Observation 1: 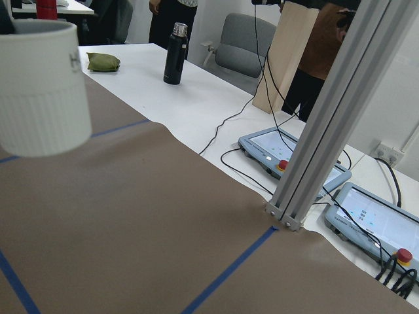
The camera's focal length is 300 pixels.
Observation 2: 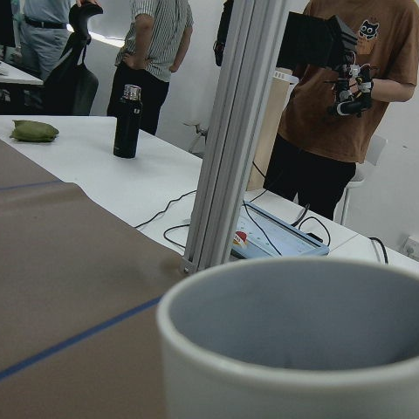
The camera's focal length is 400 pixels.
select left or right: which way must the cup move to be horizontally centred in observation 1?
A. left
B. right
B.
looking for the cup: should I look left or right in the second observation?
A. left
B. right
B.
